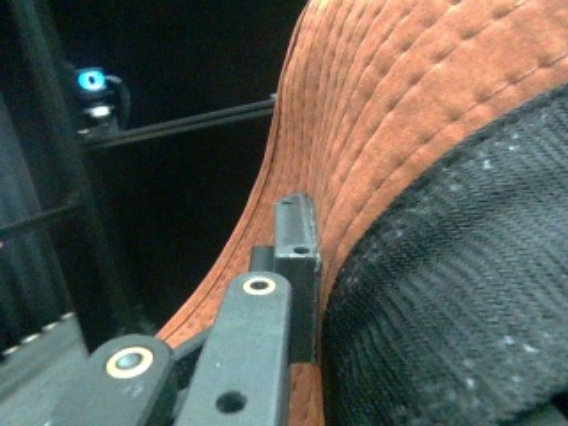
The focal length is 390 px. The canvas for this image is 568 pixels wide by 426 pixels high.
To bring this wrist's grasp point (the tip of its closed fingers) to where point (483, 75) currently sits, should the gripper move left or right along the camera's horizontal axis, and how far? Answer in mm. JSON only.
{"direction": "right", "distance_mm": 28}

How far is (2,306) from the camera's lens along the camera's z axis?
1990 millimetres

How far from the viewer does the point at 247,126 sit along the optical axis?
43.87 inches

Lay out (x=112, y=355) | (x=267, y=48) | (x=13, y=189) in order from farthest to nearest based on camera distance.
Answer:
(x=13, y=189), (x=267, y=48), (x=112, y=355)

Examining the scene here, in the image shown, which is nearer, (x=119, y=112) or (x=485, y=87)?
(x=485, y=87)

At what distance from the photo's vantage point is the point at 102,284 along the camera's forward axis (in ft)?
4.29

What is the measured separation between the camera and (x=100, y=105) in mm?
1151

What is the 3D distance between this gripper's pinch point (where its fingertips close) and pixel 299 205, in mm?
25

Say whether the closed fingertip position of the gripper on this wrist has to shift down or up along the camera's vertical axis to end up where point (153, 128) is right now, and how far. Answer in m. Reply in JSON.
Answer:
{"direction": "up", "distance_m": 0.250}

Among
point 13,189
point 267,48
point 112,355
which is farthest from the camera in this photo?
point 13,189

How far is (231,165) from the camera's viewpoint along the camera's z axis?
1178mm

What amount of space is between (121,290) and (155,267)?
135 millimetres

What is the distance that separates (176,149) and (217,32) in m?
0.36

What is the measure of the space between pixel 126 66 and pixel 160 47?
12.6cm

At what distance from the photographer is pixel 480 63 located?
0.07 metres

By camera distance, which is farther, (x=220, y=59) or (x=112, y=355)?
(x=220, y=59)

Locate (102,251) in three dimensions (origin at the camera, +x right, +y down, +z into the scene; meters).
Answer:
(-0.603, 0.127, 1.260)

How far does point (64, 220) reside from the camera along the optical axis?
127.2 centimetres

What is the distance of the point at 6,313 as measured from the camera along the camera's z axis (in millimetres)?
2008

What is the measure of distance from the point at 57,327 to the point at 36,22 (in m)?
1.89

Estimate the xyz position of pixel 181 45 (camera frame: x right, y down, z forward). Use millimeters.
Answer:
(-295, -484, 1099)

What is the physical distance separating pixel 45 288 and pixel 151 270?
1279 mm

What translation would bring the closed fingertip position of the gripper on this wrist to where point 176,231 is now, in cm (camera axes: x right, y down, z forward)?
(-37.4, 5.7, 118.9)

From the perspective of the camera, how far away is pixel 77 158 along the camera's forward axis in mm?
1157

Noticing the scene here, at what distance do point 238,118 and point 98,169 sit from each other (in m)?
0.53

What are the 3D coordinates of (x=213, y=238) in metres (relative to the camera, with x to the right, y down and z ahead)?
(-0.234, 0.086, 1.281)
